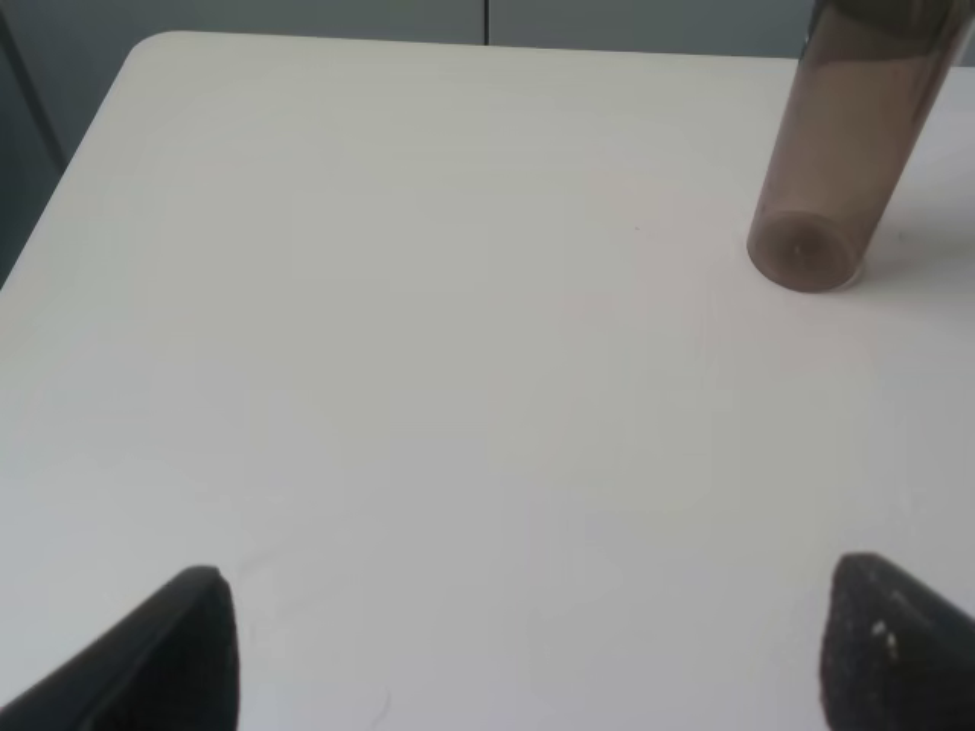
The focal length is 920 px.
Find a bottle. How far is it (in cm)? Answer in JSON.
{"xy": [878, 57], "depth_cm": 39.3}
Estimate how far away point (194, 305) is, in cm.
48.4
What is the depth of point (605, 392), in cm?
44.9
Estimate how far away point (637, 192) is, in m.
0.550
